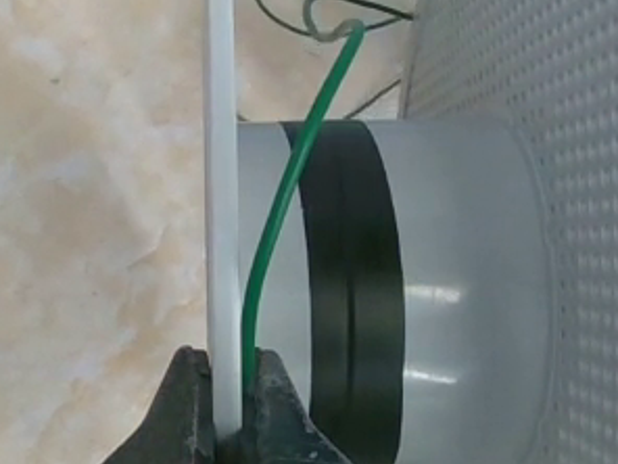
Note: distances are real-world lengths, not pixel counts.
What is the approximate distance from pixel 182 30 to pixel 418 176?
0.948 ft

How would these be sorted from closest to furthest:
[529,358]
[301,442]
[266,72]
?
[301,442] → [529,358] → [266,72]

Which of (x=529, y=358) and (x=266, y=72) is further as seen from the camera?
(x=266, y=72)

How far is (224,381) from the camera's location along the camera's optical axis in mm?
112

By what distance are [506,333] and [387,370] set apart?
23mm

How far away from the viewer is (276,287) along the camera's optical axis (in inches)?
6.42

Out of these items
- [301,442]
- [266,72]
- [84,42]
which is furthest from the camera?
[266,72]

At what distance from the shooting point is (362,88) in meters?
0.464

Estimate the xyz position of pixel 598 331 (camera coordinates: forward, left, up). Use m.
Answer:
(0.147, -0.045, -0.016)

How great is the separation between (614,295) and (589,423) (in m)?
0.022

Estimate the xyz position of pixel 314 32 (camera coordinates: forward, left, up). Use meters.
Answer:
(0.460, -0.001, 0.101)

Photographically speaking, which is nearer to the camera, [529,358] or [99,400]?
[529,358]

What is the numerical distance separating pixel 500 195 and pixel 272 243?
0.146 ft

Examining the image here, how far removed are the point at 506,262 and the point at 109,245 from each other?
265mm

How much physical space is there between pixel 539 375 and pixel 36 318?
271 millimetres

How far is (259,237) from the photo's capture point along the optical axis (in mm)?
163

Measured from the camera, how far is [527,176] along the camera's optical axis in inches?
6.75

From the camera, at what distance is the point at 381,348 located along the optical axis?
0.547ft

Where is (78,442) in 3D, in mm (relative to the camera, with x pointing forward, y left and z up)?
(379, 100, -90)

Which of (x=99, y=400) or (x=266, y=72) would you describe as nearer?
(x=99, y=400)

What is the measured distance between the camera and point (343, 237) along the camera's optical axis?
166mm

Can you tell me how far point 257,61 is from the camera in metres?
0.447

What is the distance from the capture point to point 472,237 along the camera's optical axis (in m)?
0.170
